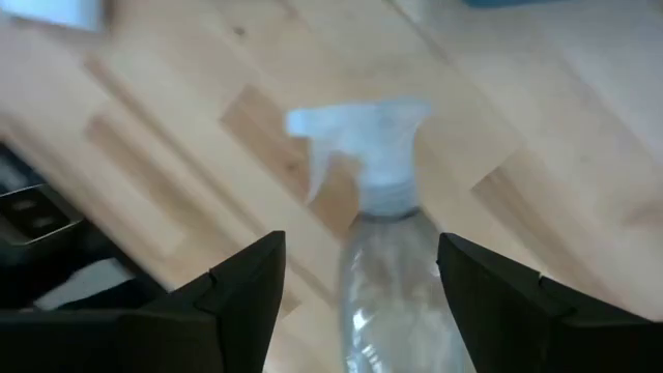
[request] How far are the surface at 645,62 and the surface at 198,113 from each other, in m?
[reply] roughly 0.270 m
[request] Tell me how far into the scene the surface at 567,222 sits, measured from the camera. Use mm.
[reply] 213 mm, roughly.
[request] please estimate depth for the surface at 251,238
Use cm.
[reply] I'd estimate 25.7 cm.
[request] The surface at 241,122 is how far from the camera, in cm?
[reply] Around 23.2 cm.
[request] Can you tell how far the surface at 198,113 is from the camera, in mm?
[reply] Maybe 236 mm.
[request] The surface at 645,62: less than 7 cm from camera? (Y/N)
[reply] N
